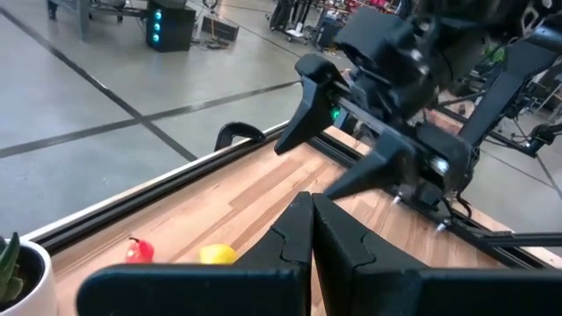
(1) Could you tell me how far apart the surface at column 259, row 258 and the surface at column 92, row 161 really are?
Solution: Close to 1.85 m.
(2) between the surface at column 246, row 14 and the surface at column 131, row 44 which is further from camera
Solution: The surface at column 246, row 14 is further.
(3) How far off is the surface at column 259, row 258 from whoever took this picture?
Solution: 0.06 m.
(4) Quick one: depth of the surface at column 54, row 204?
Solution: I'd say 1.29 m.
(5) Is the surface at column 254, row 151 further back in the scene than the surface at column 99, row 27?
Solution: nope
